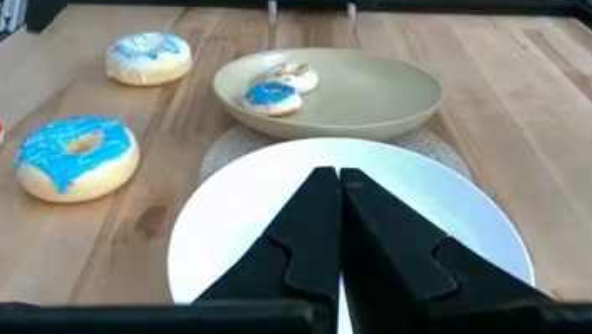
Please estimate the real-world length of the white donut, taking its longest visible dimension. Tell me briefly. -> 8.2 centimetres end to end.
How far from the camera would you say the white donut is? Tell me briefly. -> I'd say 52.5 centimetres.
